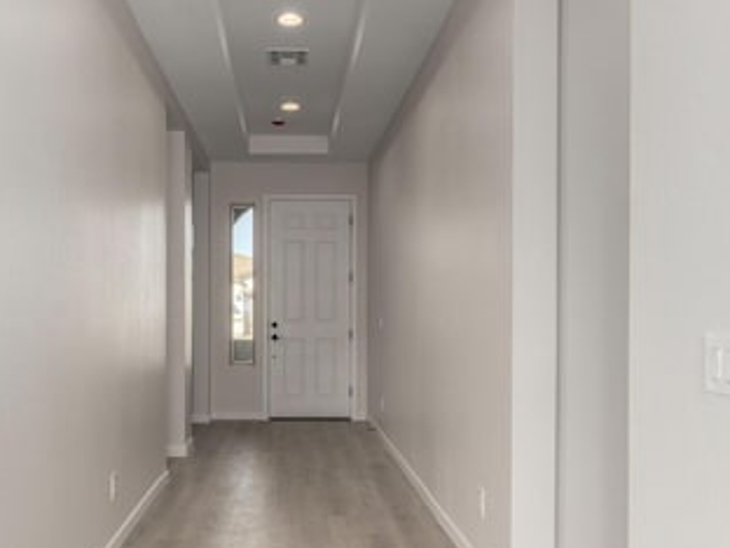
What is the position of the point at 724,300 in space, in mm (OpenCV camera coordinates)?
(654, 52, 1635)

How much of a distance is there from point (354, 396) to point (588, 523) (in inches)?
219

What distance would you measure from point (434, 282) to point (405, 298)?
3.97ft

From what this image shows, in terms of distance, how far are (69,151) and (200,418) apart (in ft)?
18.7

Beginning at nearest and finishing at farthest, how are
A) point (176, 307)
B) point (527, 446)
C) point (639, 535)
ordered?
point (639, 535) → point (527, 446) → point (176, 307)

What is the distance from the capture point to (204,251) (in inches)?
336

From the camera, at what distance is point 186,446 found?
257 inches

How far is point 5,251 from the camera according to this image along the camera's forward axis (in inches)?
92.4

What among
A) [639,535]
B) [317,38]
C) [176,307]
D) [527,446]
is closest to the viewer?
[639,535]

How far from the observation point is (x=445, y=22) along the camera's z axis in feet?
14.8

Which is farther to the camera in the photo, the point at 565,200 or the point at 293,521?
the point at 293,521

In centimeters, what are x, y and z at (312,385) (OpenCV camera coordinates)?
(-55, 114, 871)

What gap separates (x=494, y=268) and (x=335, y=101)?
356cm

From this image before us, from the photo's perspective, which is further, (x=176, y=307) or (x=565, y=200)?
(x=176, y=307)

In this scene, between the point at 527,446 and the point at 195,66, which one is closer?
the point at 527,446

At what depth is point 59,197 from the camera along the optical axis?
9.57 ft

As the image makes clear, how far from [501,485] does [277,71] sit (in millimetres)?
3492

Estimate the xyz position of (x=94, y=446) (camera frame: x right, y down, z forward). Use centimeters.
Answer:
(-112, 72, 345)

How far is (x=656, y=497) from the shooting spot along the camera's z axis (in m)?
1.90

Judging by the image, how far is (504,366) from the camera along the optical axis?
327cm

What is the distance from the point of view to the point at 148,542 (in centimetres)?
405

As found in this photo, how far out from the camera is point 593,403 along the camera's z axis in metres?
3.28

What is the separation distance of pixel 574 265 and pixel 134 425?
244 cm
